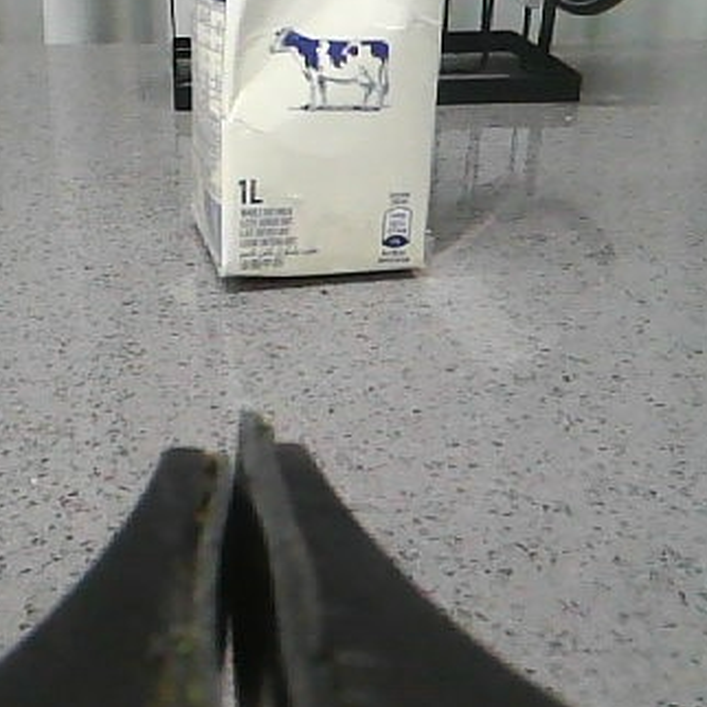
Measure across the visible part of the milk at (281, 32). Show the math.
Actual size ≈ 7.9 cm
Edges: (194, 32), (440, 32)
Size in pixels = 440 − 194 = 246 px
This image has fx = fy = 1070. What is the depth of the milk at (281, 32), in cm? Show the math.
Depth = focal length × actual size ÷ size in pixels = 1070 × 7.9 ÷ 246 = 34.4 cm
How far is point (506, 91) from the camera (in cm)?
59.3
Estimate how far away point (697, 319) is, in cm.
34.6
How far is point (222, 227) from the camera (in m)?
0.357
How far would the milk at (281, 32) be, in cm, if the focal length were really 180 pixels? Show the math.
Depth = focal length × actual size ÷ size in pixels = 180 × 7.9 ÷ 246 = 5.8 cm
